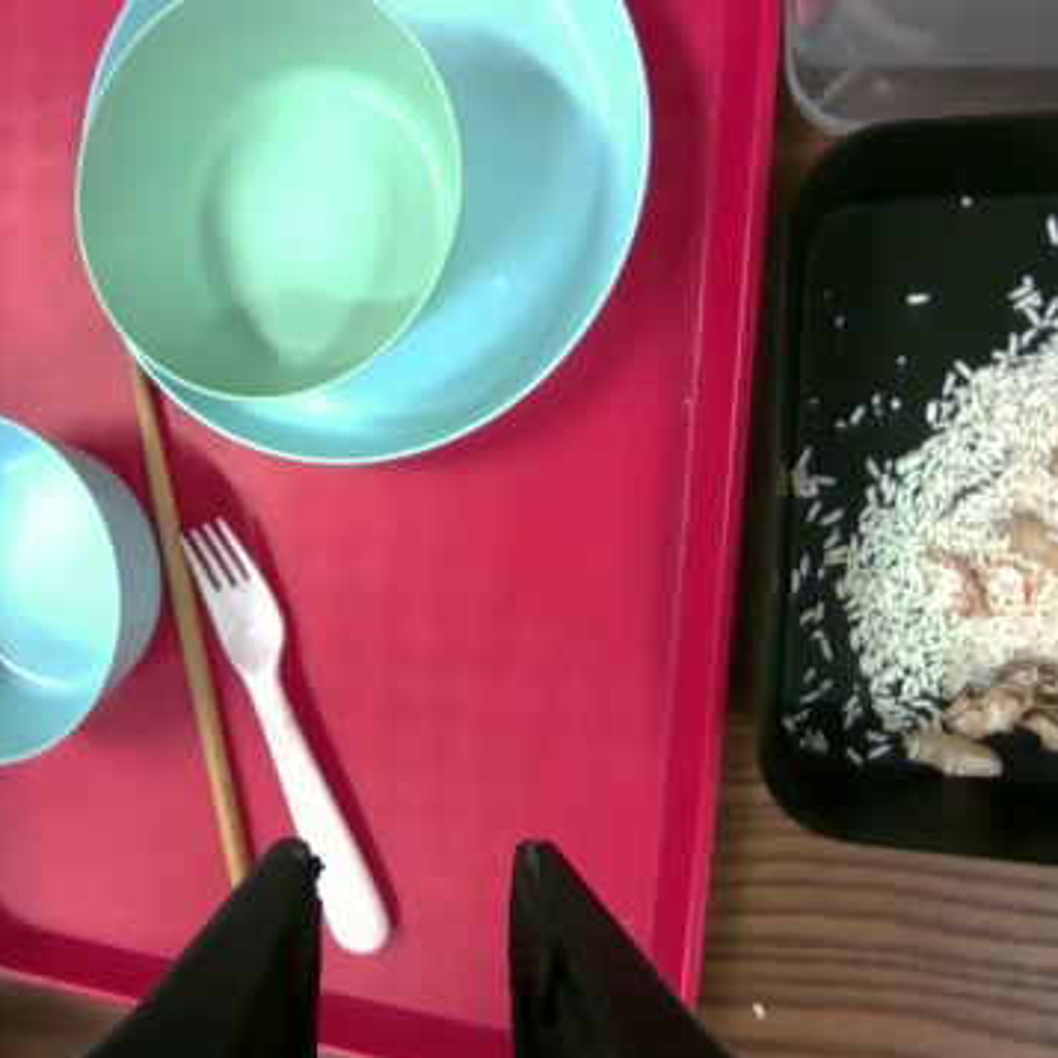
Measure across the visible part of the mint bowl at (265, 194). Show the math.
Actual size ≈ 12.2 cm
Edge pixels: (111, 317), (421, 50)
Size in pixels = √((421 - 111)² + (317 - 50)²) = 409 px
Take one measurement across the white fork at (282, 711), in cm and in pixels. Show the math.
Actual size ≈ 15.9 cm
Edge pixels: (211, 524), (373, 951)
Size in pixels = √((373 - 211)² + (951 - 524)²) = 457 px
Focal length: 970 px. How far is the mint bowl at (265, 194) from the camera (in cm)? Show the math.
Depth = focal length × actual size / size in pixels = 970 × 12.2 / 409 = 28.9 cm
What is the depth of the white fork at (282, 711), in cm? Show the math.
Depth = focal length × actual size / size in pixels = 970 × 15.9 / 457 = 33.7 cm
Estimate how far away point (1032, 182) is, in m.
0.257
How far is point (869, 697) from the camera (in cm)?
28.6
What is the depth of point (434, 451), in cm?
31.7
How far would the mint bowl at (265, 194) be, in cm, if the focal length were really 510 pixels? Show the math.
Depth = focal length × actual size / size in pixels = 510 × 12.2 / 409 = 15.2 cm
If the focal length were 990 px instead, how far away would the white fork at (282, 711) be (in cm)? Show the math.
Depth = focal length × actual size / size in pixels = 990 × 15.9 / 457 = 34.4 cm
